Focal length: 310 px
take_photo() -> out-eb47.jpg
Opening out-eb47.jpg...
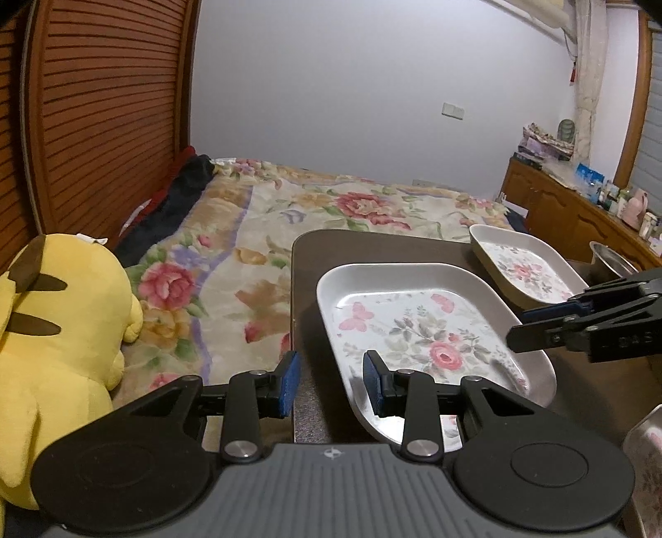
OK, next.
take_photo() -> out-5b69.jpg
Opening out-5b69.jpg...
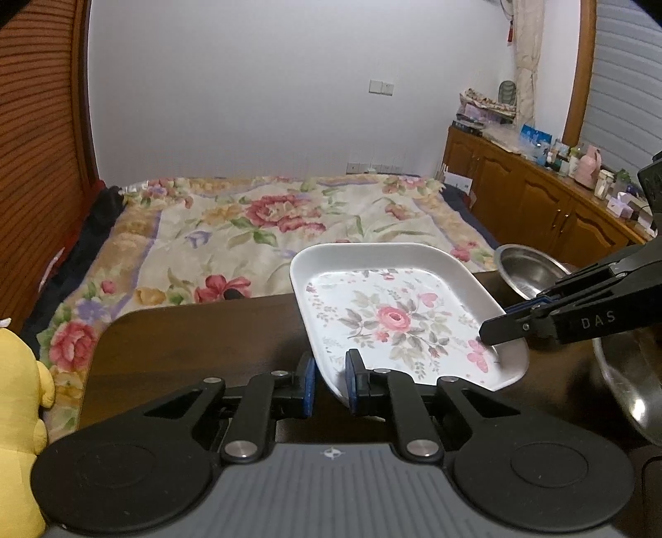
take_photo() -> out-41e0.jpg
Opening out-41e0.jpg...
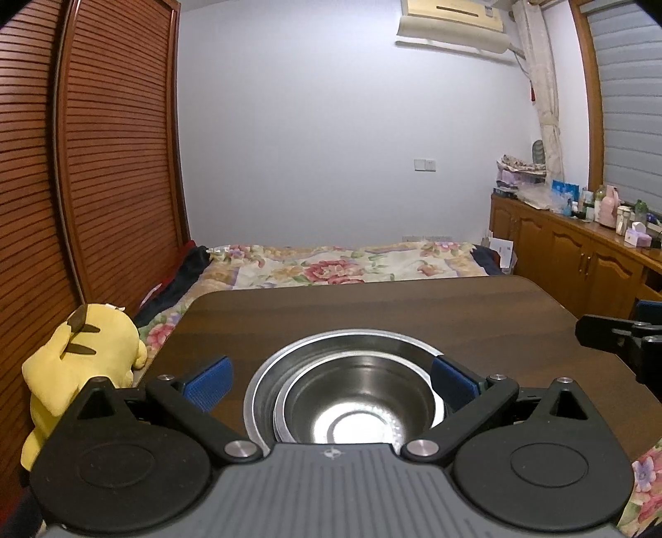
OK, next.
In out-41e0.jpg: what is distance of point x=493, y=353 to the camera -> 14.0 in
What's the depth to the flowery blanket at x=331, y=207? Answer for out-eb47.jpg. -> 39.5 in
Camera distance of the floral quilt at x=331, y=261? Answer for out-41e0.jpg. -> 56.0 in
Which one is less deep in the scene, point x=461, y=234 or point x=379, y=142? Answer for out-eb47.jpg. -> Point x=461, y=234
